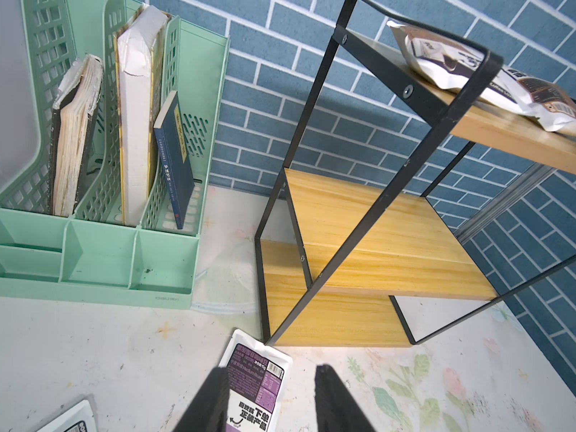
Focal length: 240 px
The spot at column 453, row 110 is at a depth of 14.2 centimetres.
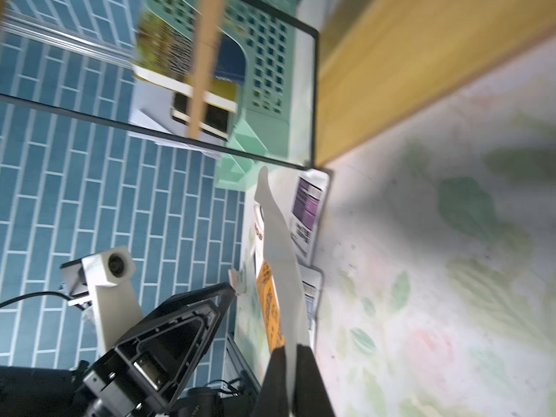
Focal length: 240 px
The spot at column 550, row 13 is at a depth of 12.6 centimetres.
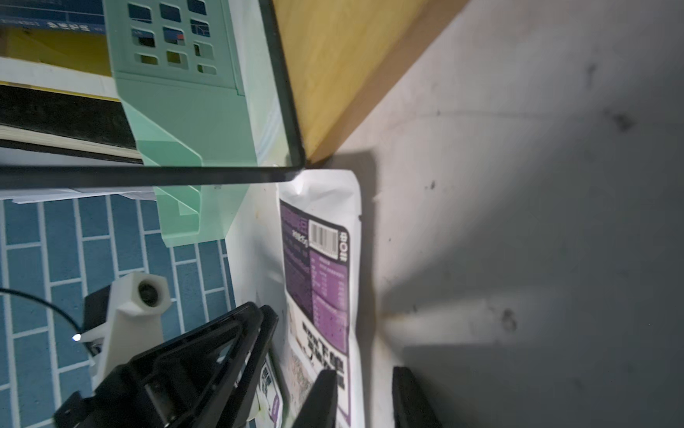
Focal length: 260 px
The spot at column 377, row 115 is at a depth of 9.3 centimetres.
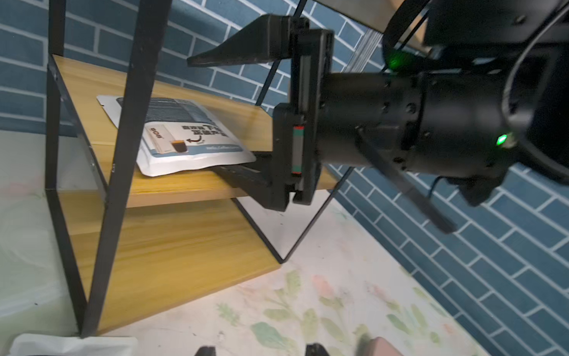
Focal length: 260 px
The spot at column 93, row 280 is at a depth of 17.7 centimetres.
